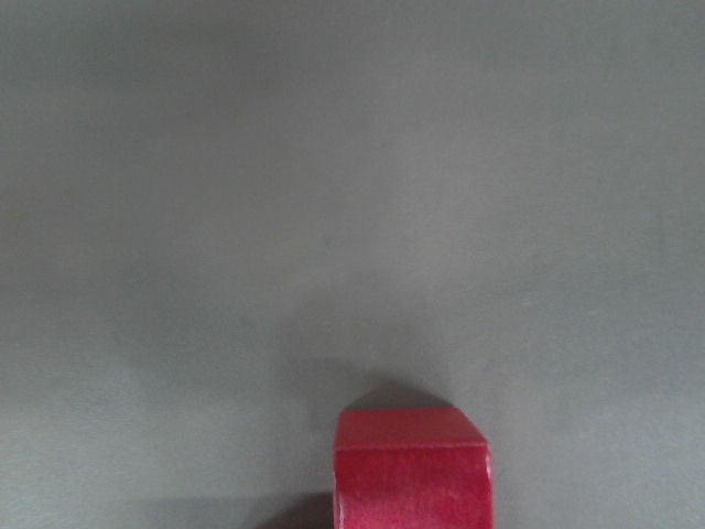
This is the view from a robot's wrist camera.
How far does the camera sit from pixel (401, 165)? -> Somewhere near 24.3 centimeters.
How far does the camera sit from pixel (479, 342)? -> Somewhere near 24.0 centimeters.
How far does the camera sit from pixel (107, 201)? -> Somewhere near 24.5 centimeters.
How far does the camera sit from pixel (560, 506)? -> Somewhere near 23.7 centimeters.
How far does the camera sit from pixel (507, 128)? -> Somewhere near 24.3 centimeters.
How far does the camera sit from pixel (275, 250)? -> Somewhere near 24.3 centimeters.
